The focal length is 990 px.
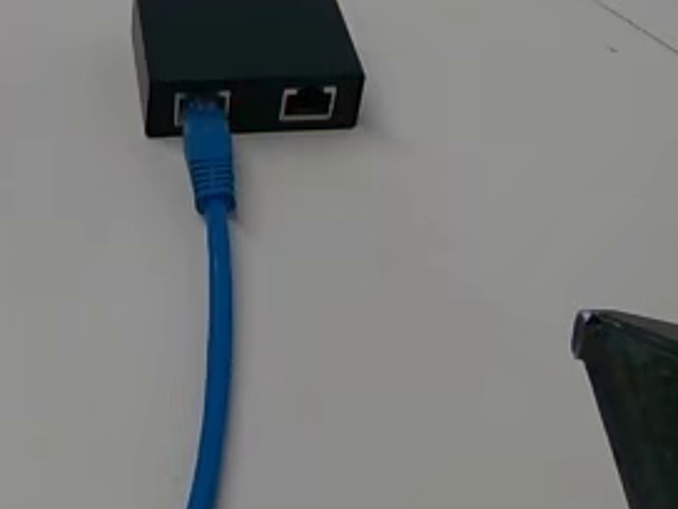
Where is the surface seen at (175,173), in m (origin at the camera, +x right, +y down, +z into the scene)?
(-0.040, -0.020, 0.239)

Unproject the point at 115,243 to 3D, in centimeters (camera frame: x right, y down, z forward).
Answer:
(-5.1, -0.3, 22.2)

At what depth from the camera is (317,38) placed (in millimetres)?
250

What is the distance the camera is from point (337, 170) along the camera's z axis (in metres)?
0.25

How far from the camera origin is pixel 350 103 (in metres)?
0.25

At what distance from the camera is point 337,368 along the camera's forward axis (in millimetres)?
211

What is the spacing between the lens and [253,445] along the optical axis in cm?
19.6

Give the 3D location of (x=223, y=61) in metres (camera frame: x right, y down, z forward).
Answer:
(-0.028, -0.047, 0.237)

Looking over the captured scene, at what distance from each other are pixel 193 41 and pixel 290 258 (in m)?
0.06

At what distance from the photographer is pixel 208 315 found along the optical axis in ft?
0.70

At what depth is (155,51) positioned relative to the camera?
23.5 centimetres

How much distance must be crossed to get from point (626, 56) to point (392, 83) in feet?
0.25

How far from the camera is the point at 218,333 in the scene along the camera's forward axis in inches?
7.76

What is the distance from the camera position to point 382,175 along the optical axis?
0.25 meters
